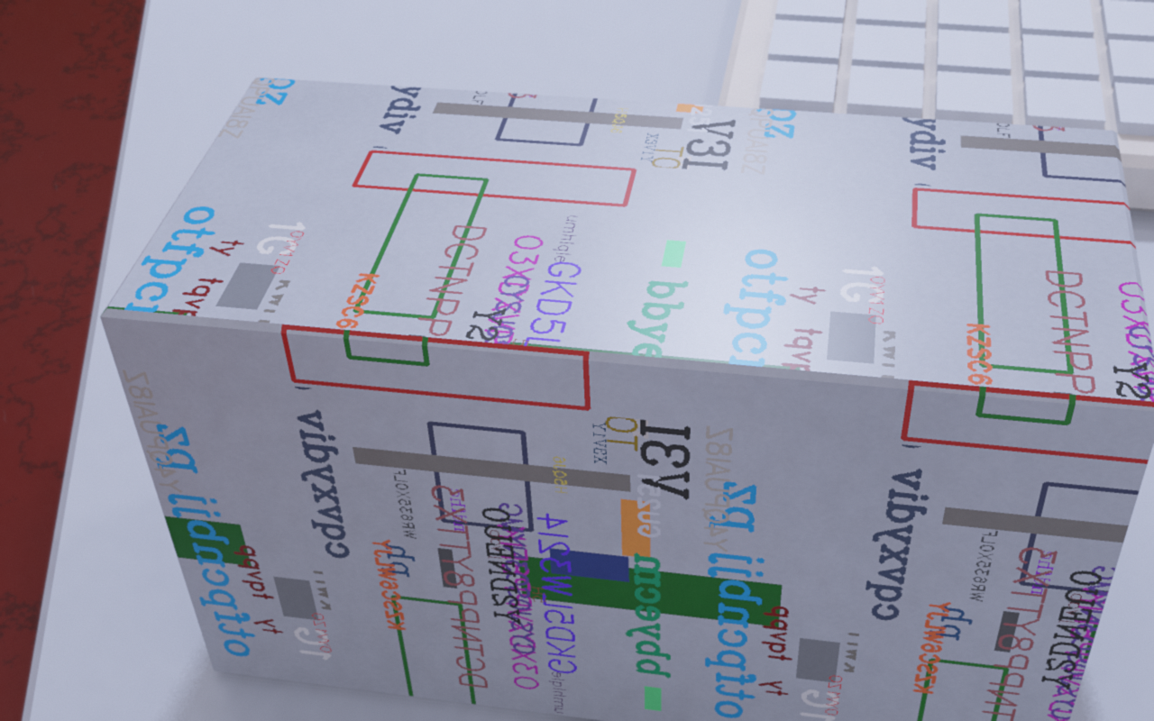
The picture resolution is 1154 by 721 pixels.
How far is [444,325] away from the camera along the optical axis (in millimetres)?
183

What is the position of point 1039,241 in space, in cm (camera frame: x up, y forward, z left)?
(1.5, 19.2, -5.9)

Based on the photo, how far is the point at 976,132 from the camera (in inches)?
8.31

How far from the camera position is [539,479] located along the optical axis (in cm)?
19.4

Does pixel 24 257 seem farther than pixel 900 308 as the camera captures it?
Yes

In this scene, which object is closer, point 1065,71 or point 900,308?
point 900,308

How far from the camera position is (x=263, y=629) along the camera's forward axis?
0.23 m

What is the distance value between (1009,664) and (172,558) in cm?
13.9

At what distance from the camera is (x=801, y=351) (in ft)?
0.58

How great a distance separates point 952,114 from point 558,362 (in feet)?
0.57

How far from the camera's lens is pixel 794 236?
0.638ft

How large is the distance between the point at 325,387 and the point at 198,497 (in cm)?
3.2

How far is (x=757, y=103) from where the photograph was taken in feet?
1.09

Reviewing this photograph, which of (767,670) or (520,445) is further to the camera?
(767,670)

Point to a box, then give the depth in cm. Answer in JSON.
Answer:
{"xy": [645, 403], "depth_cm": 18.2}

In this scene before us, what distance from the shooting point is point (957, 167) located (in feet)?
0.67

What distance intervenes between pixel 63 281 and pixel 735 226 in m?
1.27

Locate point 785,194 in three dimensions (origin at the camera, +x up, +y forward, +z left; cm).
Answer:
(2.2, 20.2, -2.8)
